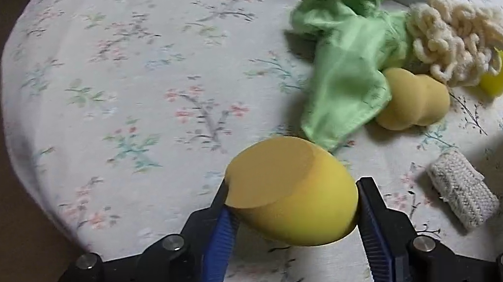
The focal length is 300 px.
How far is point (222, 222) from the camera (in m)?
0.087
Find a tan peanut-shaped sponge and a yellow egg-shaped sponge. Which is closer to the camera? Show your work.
Tan peanut-shaped sponge: at (415, 98), depth: about 17.2 cm
Yellow egg-shaped sponge: at (289, 213), depth: about 8.9 cm
Compare the depths: 8.9 < 17.2
Answer: yellow egg-shaped sponge
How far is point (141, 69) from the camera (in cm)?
19.6
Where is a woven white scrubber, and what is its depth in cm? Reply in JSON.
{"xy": [463, 194], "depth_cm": 15.8}
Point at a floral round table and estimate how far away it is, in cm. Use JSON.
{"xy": [128, 31], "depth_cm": 21.4}
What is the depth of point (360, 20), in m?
0.165
